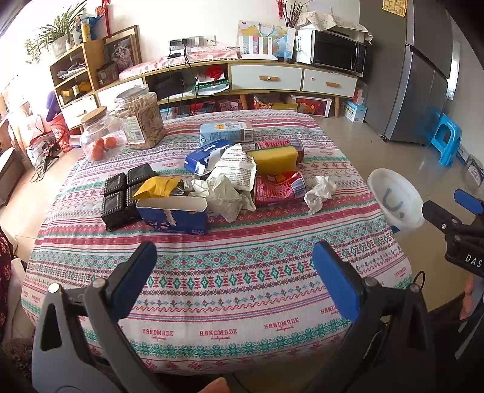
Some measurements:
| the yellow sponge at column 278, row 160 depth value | 29.3 centimetres |
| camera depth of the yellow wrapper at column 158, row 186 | 23.0 centimetres |
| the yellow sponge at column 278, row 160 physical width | 4.3 centimetres |
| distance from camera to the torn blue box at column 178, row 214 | 22.8 centimetres |
